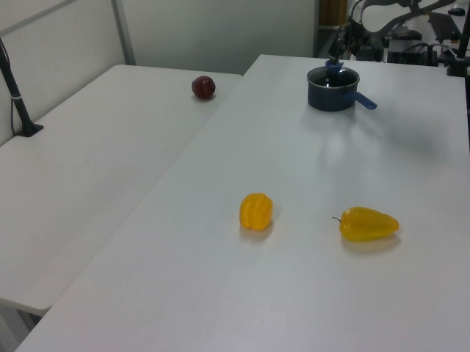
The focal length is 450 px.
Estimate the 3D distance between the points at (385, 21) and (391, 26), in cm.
1.9
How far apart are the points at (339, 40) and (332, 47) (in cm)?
3.4
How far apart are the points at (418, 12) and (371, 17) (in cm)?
11.4
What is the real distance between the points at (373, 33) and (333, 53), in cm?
21.8
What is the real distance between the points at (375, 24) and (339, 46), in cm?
21.8
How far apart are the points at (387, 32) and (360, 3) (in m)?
0.153
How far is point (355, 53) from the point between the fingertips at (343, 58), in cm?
4.5
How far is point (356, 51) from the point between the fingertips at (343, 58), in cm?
4.7
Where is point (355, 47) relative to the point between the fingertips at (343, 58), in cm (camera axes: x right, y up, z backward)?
3.7, 3.5, 0.3
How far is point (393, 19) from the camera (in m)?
1.092
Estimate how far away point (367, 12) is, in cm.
112.4
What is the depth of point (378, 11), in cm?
110.3
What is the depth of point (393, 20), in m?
1.092
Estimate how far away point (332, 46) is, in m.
1.355
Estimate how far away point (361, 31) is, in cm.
130.0
